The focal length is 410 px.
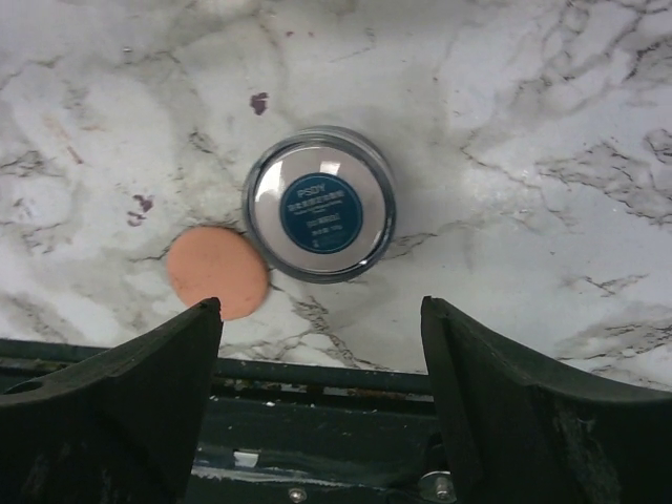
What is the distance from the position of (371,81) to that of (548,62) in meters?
0.068

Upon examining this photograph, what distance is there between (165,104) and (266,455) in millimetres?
220

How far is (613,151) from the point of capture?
16.6cm

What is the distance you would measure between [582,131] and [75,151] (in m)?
0.229

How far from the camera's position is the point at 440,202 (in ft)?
0.604

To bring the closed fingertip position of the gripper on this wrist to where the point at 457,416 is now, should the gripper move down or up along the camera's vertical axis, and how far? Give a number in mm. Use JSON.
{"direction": "down", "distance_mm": 23}

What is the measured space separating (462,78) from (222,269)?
141mm

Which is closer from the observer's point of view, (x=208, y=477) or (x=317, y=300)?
(x=317, y=300)

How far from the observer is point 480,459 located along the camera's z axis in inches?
3.63

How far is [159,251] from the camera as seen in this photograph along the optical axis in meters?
0.216

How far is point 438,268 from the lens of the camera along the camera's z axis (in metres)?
0.198

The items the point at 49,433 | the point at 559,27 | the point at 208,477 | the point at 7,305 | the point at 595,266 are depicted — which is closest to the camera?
the point at 49,433

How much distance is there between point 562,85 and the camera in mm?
159

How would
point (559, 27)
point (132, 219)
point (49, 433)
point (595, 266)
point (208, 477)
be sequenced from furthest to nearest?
point (208, 477), point (132, 219), point (595, 266), point (559, 27), point (49, 433)

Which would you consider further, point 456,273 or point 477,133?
point 456,273

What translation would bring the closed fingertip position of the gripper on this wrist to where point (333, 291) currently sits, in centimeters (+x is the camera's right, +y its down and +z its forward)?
(0.3, -0.1, 6.2)

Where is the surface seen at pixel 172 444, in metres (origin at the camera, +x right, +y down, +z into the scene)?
(-0.042, 0.048, 0.104)

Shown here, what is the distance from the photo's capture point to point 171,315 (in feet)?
0.762

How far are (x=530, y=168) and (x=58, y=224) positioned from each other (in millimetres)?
236

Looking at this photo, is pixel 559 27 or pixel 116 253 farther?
pixel 116 253

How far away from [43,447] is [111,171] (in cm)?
17.1

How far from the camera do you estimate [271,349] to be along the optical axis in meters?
0.232

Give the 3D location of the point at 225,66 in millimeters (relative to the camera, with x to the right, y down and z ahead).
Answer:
(-48, -80, 173)

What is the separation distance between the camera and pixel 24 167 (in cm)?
20.6

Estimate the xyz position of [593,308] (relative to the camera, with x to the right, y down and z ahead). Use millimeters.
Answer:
(122, 25, 195)

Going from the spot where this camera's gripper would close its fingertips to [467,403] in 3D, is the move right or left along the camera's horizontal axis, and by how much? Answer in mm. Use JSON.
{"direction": "right", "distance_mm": 37}

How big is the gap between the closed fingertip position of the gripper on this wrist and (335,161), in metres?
0.057
